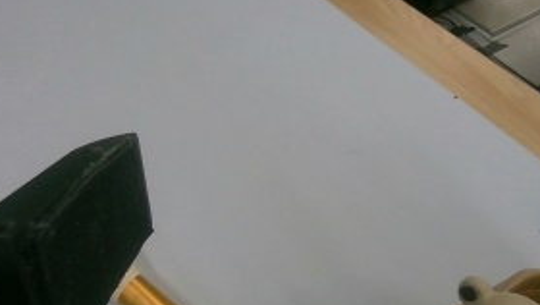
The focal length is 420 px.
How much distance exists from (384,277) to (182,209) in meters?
0.120

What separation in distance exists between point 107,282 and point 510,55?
182.4 centimetres

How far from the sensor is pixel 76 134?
27.7cm

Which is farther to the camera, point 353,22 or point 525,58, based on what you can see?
point 525,58

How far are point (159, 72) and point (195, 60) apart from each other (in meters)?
0.029

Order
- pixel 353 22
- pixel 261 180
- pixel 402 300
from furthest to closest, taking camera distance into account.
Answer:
pixel 353 22
pixel 261 180
pixel 402 300

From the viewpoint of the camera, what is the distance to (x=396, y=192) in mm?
259

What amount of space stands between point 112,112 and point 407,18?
0.988 feet

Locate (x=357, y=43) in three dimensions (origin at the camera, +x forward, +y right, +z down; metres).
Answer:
(0.355, 0.076, -0.094)

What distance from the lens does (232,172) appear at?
263mm

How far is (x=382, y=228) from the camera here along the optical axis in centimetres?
24.1

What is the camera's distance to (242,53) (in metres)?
0.338

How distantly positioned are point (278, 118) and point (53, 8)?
0.212 meters

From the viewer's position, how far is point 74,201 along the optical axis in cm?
6.5

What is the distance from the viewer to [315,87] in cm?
31.6

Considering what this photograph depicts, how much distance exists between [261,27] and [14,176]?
211 mm

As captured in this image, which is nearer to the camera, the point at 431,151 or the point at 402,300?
the point at 402,300

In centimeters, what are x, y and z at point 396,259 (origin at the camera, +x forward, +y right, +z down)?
(22.8, 7.1, 6.0)

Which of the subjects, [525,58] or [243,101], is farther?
[525,58]

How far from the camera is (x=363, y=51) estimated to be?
1.142 feet

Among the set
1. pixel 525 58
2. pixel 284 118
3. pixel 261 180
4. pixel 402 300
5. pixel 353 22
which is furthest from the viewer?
pixel 525 58

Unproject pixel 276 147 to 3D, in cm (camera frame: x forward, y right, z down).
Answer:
(27.8, 0.5, -0.3)

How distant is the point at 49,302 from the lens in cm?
6.0
